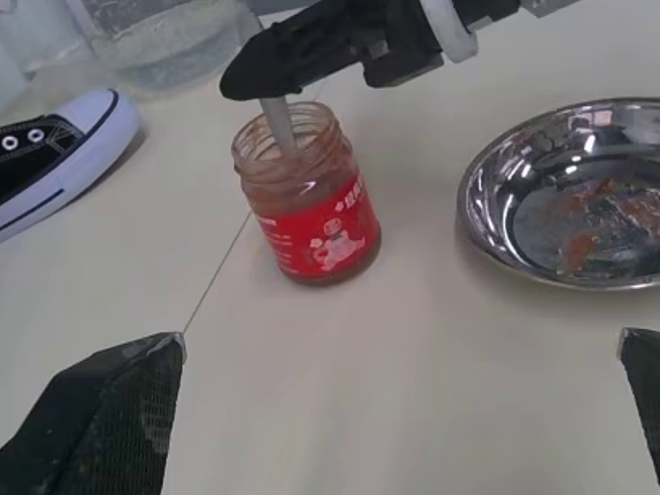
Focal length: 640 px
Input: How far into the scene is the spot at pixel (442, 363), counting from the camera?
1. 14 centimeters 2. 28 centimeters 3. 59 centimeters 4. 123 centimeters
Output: 2.
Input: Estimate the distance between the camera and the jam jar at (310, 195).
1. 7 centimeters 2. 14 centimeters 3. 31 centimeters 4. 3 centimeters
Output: 3.
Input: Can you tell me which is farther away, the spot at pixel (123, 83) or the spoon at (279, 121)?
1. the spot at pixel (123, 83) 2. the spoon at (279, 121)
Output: 1.
